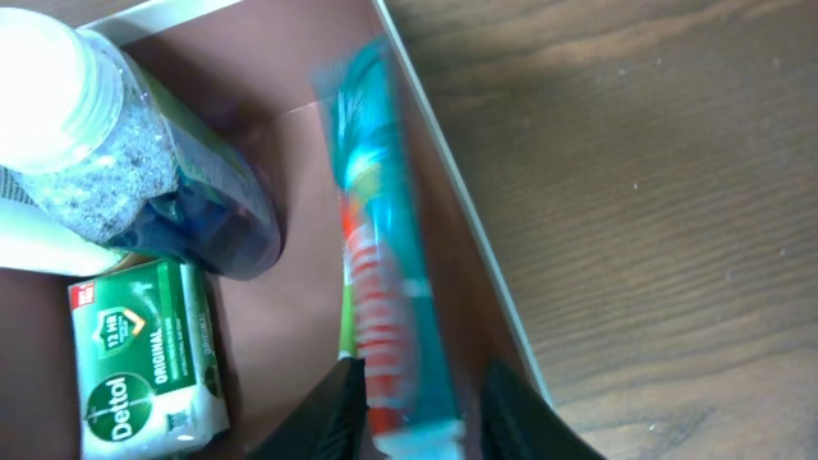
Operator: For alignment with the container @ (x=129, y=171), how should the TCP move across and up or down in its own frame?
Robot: 86 mm to the left and 33 mm up
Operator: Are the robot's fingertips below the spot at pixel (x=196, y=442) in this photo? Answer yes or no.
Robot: no
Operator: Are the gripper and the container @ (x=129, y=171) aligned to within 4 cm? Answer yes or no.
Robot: no
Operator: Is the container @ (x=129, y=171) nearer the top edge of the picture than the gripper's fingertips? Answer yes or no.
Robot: yes
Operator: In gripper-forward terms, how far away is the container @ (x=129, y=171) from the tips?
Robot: 50 mm
